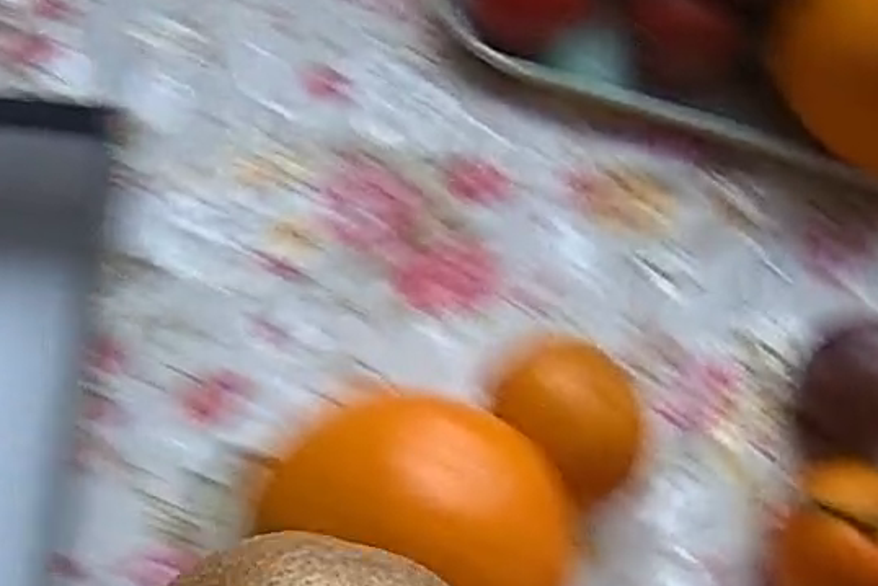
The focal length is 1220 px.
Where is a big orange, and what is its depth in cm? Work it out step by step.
Pixel: (423, 477)
Edge pixels: (296, 437), (570, 561)
Apparent size = √((570 - 296)² + (561 - 437)²) = 301 px
Actual size ≈ 5.7 cm
Depth = focal length × actual size / apparent size = 1220 × 5.7 / 301 = 23.1 cm
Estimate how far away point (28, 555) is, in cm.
25.9
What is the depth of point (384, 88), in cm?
33.4
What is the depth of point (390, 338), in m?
0.296
